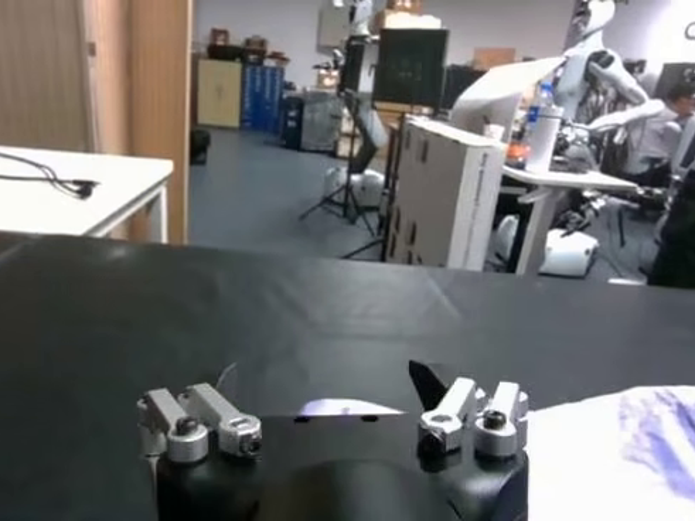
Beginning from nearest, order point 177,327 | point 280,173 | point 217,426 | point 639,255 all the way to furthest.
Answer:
point 217,426 → point 177,327 → point 639,255 → point 280,173

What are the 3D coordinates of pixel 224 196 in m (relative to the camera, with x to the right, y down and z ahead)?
(-1.030, -0.535, 3.805)

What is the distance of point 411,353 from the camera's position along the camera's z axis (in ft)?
1.43

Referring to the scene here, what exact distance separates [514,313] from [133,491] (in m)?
0.42

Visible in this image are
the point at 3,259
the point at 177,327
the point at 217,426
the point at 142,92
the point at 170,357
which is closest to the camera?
the point at 217,426

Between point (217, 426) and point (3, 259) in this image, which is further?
point (3, 259)

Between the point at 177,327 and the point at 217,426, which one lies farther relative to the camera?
the point at 177,327

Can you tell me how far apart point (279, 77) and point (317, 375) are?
697.6cm

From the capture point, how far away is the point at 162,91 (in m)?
1.93

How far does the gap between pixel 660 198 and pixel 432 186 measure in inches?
29.35

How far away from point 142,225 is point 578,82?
237.0cm

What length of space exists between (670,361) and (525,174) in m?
1.00

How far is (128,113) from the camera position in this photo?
2.03 meters

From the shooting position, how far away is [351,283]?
55.9cm

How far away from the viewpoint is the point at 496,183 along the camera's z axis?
1.32m

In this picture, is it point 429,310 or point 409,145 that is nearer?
point 429,310

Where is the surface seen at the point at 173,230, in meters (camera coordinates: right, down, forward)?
(-0.802, -0.140, 2.078)

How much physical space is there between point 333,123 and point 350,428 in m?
6.15

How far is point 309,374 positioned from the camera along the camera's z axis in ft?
1.26

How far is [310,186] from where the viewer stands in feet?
14.50

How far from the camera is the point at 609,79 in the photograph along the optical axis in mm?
2490

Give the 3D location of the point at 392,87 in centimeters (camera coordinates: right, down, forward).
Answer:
(20.3, -79.2, 215.3)

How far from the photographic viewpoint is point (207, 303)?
18.49 inches
